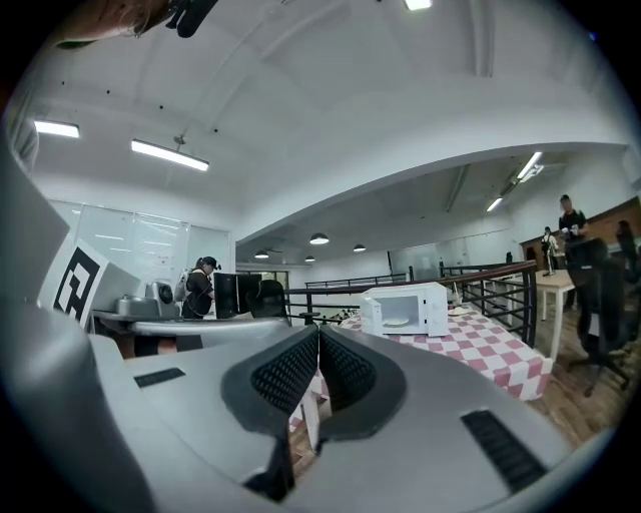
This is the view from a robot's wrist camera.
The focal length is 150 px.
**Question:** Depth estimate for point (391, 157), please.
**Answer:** approx. 1.475 m

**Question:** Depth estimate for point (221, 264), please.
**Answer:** approx. 2.936 m

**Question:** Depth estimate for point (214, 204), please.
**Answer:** approx. 2.883 m

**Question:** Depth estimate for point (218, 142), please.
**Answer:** approx. 2.091 m

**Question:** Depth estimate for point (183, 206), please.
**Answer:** approx. 2.347 m

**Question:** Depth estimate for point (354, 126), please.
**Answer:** approx. 1.792 m

